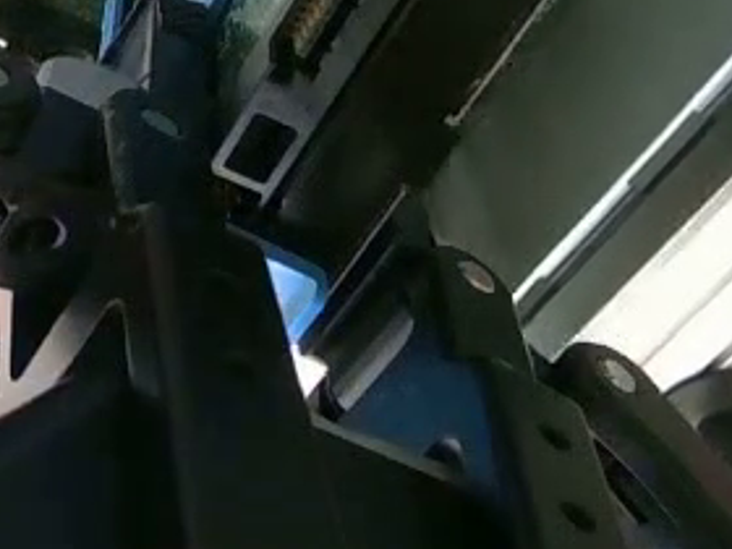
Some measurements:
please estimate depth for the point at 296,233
Somewhere near 131 millimeters.
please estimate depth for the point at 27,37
Somewhere near 389 millimeters.
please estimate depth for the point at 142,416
Somewhere near 79 millimeters.
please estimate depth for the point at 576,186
Somewhere near 383 millimeters.
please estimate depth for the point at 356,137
Somewhere near 125 millimeters.
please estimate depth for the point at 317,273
Somewhere near 132 millimeters.
